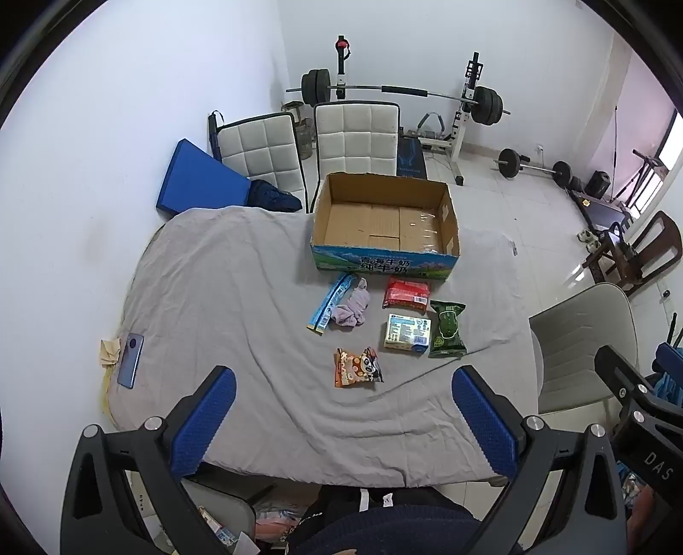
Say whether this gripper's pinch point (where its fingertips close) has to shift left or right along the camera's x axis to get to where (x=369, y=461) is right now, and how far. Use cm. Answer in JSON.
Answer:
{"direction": "right", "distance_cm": 5.0}

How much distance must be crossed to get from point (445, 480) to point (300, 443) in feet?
1.009

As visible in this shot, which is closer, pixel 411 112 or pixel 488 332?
pixel 488 332

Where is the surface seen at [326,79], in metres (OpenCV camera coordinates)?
(-0.117, -1.470, 1.407)

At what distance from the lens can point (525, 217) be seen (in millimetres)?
1696

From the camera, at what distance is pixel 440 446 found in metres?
0.434

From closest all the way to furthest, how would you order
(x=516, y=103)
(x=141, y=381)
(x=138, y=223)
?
(x=141, y=381) < (x=138, y=223) < (x=516, y=103)

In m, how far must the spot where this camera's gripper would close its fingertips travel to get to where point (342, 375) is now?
0.405

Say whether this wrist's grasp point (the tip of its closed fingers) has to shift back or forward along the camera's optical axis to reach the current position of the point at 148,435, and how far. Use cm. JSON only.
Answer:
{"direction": "back", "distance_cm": 7.1}

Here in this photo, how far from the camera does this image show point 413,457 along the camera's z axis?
0.427m

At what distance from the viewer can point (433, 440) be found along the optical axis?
0.442m

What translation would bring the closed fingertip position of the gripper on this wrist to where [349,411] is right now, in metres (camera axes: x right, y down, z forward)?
(0.012, 0.208, 0.352)

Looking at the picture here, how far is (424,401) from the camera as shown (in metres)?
0.484

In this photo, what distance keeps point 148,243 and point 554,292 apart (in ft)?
7.289

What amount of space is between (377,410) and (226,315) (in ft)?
1.342

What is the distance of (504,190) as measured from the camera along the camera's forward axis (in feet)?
6.069

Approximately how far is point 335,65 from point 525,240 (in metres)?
2.005

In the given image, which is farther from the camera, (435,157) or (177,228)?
(435,157)

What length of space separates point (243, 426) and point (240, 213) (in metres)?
0.603

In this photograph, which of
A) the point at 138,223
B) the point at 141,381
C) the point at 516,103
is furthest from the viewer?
the point at 516,103

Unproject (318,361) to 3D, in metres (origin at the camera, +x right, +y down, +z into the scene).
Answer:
(-0.053, 0.153, 0.535)

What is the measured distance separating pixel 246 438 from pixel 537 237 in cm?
217.3

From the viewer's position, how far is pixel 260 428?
465mm

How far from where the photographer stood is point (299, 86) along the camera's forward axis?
1.728 m

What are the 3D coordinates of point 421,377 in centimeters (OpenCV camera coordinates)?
(16.2, 18.4, 51.0)

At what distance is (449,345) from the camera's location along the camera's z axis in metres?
0.515

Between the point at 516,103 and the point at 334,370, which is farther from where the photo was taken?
the point at 516,103
